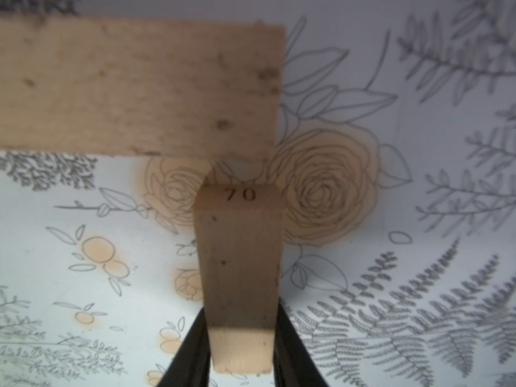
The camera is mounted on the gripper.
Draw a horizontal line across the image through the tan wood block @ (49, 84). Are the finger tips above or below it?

Below.

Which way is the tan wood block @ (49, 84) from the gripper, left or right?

Left.

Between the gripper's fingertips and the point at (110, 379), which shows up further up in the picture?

The gripper's fingertips.

